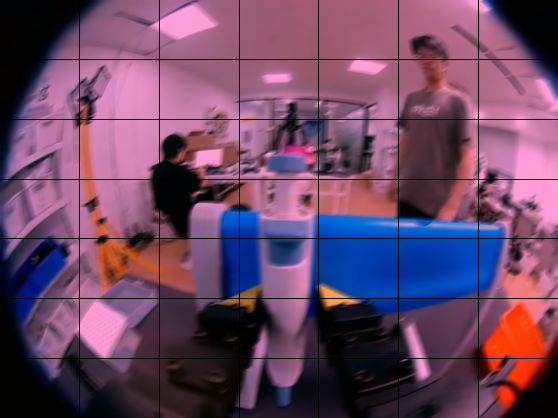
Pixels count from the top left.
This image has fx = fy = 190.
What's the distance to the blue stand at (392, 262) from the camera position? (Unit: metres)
Estimated at 0.10 m.

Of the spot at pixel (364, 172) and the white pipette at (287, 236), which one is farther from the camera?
I think the spot at pixel (364, 172).

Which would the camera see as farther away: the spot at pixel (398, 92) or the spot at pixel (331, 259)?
Farther: the spot at pixel (398, 92)

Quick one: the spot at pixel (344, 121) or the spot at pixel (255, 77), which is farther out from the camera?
The spot at pixel (344, 121), I'd say.

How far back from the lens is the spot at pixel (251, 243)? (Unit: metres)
Roughly 0.10 m.

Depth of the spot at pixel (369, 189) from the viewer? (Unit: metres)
I'd estimate 3.81 m.

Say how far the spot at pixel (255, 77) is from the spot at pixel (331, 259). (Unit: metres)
Around 4.77 m.

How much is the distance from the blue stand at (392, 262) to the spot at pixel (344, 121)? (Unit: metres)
About 5.80 m.

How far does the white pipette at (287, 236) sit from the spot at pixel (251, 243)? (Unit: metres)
Around 0.04 m, point to point.

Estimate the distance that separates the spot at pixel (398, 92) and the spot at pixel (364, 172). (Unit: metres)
Around 2.68 m, point to point.

